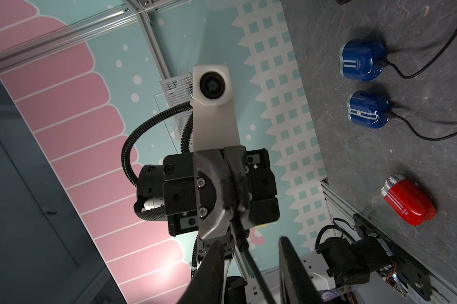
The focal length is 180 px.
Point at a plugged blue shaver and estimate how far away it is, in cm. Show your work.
Position in the image: (361, 53)
Edges: (340, 58), (377, 61)
Apparent span = √((377 − 340)² + (61 − 58)²) = 37 px
True span ≈ 5.9 cm
Depth = focal length × true span ÷ apparent span = 180 × 5.9 ÷ 37 = 28.7 cm
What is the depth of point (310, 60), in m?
0.479
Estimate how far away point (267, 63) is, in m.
0.635
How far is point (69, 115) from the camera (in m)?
0.625
